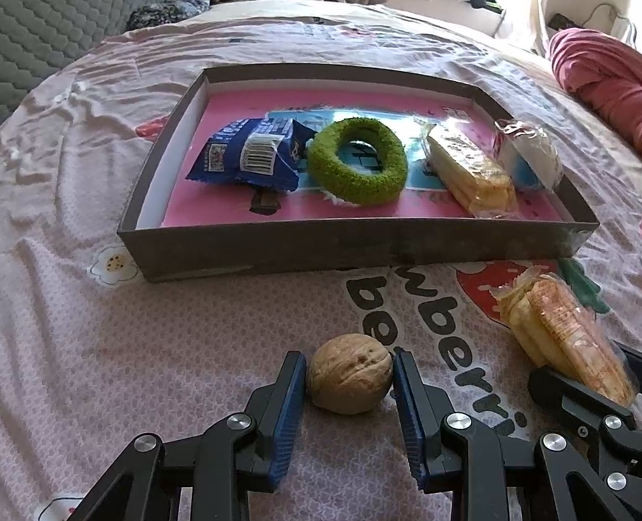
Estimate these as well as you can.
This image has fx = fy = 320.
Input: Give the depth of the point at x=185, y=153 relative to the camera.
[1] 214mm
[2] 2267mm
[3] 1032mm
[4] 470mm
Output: [1]
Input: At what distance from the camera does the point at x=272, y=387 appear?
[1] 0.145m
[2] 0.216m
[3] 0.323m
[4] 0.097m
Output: [4]
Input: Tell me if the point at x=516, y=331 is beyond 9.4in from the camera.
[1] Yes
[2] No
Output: [2]
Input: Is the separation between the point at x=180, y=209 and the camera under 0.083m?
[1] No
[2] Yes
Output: [1]
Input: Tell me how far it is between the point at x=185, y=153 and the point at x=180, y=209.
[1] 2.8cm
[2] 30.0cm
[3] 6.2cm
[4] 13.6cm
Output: [3]
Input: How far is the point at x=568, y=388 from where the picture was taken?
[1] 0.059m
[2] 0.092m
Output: [2]
